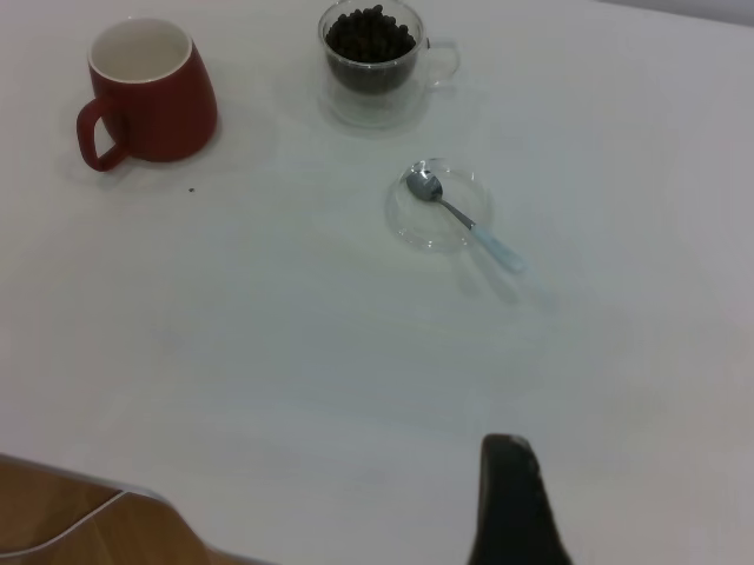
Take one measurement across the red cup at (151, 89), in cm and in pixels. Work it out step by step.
Physical size ~ 8.7 cm
Endpoints: (96, 98), (208, 81)
Size in the image = sqrt((208 - 96)**2 + (98 - 81)**2) = 113 px
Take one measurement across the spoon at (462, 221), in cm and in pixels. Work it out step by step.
Physical size ~ 12.3 cm
Endpoints: (411, 172), (516, 273)
Size in the image = sqrt((516 - 411)**2 + (273 - 172)**2) = 146 px
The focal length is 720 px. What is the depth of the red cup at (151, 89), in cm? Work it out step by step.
Depth = focal length * physical size / size in the image = 720 * 8.7 / 113 = 55.4 cm
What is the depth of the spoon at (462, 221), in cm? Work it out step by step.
Depth = focal length * physical size / size in the image = 720 * 12.3 / 146 = 60.7 cm
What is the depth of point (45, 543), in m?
1.194
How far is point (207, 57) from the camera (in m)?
0.673
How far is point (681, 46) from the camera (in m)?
0.682
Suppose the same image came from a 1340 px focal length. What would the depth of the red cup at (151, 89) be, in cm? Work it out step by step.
Depth = focal length * physical size / size in the image = 1340 * 8.7 / 113 = 103.2 cm
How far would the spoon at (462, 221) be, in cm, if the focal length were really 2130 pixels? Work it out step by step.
Depth = focal length * physical size / size in the image = 2130 * 12.3 / 146 = 179.4 cm
